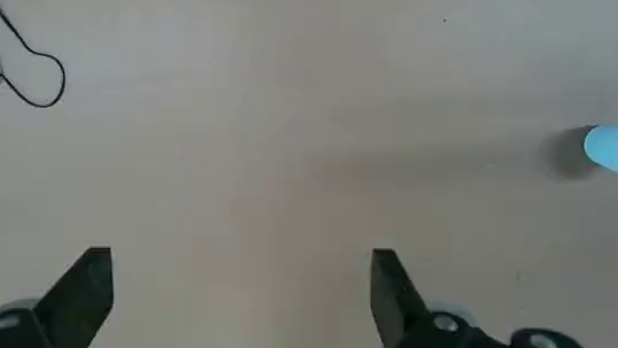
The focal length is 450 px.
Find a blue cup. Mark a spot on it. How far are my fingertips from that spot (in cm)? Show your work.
Where the fingertips would meet: at (244, 256), depth ≈ 15.6 cm
Blue cup: at (609, 142), depth ≈ 59.1 cm
Forward = object depth - fingertip depth = 59.1 - 15.6 = 43.5 cm
Right of the fingertips ≈ 46.5 cm
Down from the fingertips ≈ -0.9 cm
Total distance = √(forward² + right² + down²) = √(43.5² + 46.5² + (-0.9)²) = 63.7 cm
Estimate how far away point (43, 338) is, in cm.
9.1
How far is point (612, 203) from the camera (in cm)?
65.4
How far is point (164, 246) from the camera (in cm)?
66.4
